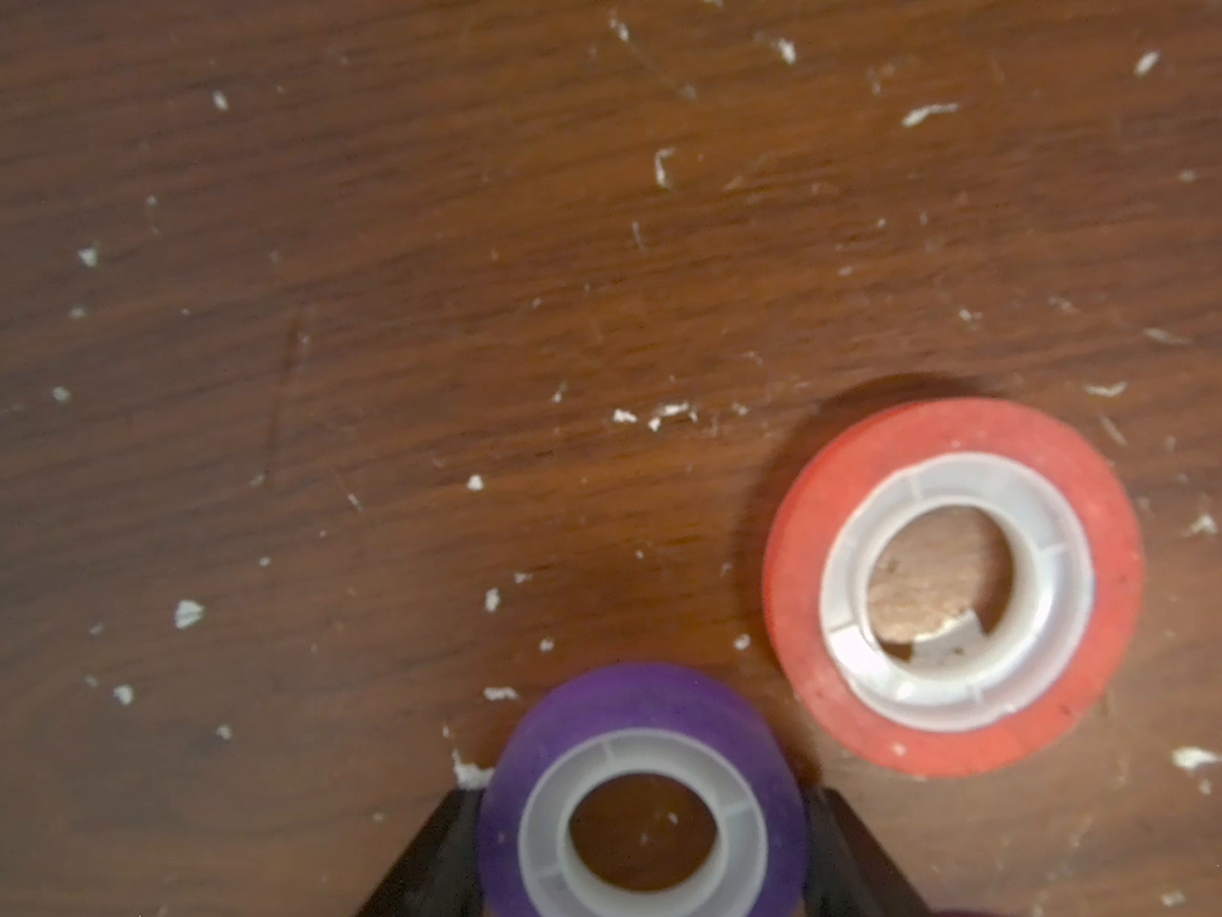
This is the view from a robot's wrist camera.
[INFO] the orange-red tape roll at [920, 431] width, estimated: 55 millimeters
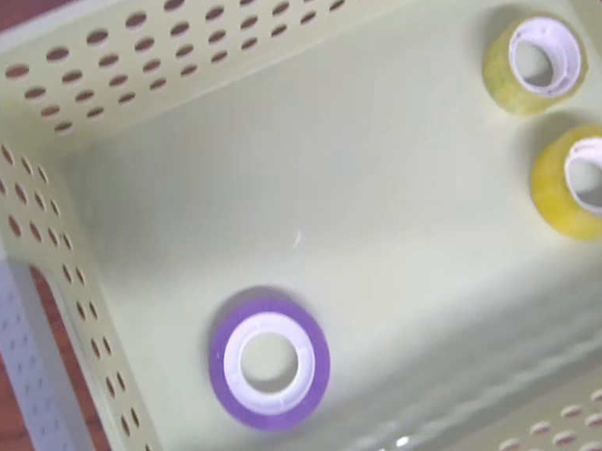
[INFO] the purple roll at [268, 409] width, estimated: 53 millimeters
